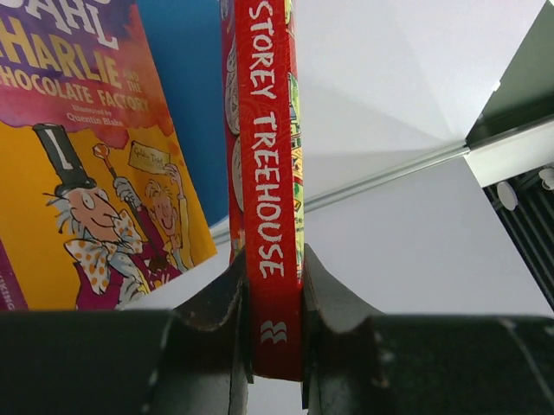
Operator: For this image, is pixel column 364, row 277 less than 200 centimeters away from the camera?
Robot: Yep
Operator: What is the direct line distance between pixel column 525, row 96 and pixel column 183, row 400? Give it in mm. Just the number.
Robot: 1329
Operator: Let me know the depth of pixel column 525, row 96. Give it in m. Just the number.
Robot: 1.050
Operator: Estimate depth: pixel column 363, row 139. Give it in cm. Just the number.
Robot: 67.6
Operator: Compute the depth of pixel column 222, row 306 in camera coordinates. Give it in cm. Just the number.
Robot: 8.0
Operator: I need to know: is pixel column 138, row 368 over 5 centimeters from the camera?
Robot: Nope
